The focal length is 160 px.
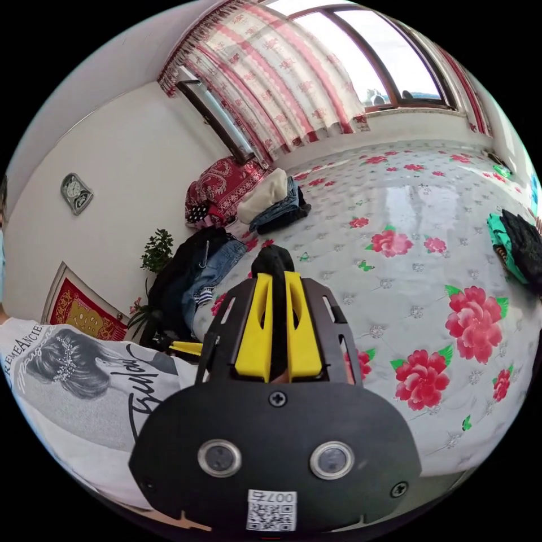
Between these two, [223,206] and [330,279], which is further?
[223,206]

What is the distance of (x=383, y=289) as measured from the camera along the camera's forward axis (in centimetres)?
33.7

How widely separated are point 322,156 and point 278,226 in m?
1.220

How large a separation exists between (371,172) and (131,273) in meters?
2.314

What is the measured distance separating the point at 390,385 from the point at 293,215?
754mm

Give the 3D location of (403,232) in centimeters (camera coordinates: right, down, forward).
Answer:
(43.4, -14.5, 39.4)

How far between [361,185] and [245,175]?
4.318 ft

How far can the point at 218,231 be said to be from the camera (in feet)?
2.939

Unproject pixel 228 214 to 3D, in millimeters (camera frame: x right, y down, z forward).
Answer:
(-413, -619, 1465)

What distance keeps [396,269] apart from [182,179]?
2161 millimetres

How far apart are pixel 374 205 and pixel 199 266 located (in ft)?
2.894

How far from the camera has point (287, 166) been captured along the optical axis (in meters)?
1.586

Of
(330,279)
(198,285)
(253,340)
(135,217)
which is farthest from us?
(135,217)

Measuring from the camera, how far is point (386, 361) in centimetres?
24.0

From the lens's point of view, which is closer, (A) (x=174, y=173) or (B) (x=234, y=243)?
(B) (x=234, y=243)

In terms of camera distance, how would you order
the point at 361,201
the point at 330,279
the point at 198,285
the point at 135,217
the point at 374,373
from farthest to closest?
1. the point at 135,217
2. the point at 198,285
3. the point at 361,201
4. the point at 330,279
5. the point at 374,373

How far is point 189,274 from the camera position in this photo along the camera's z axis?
752mm

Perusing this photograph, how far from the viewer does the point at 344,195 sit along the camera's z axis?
716 mm

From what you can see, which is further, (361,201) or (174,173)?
(174,173)

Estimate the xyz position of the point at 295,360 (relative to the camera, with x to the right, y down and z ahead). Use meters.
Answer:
(0.011, 0.035, 0.061)

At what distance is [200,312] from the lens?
70.5 cm

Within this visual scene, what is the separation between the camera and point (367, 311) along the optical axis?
329mm

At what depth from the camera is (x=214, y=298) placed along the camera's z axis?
72.1 cm
